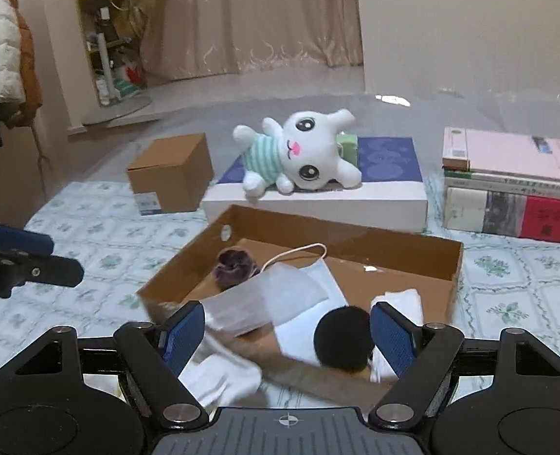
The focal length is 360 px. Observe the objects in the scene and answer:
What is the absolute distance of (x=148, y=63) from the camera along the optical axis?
82.15 inches

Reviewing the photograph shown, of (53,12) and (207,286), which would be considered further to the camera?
(53,12)

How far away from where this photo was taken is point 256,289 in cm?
46.0

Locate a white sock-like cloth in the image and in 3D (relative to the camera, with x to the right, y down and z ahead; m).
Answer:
(221,376), at (-0.051, 0.128, 0.294)

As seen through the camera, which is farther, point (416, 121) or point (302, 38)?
point (302, 38)

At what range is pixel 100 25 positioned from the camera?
1451 millimetres

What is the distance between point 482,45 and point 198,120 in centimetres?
106.4

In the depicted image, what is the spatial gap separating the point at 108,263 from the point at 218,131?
60.6 cm

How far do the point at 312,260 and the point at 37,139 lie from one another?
1592 mm

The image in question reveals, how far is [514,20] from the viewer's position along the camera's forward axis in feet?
3.180

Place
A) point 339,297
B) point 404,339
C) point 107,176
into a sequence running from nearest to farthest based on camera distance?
point 404,339
point 339,297
point 107,176

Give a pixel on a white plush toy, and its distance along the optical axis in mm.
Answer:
[303, 157], 528 mm

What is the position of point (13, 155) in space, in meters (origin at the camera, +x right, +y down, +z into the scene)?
(-1.224, -0.320, 1.320)

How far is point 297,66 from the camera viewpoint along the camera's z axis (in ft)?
6.377

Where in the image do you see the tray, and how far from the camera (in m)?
(410, 247), 0.434 m

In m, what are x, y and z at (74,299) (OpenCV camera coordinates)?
(-0.322, 0.114, 0.500)

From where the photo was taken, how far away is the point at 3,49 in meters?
0.819

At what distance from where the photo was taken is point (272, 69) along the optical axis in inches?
77.74

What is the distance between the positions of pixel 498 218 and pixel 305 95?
3.416ft

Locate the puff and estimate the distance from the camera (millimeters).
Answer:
(343,342), 371 millimeters

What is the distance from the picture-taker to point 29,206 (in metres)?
1.474
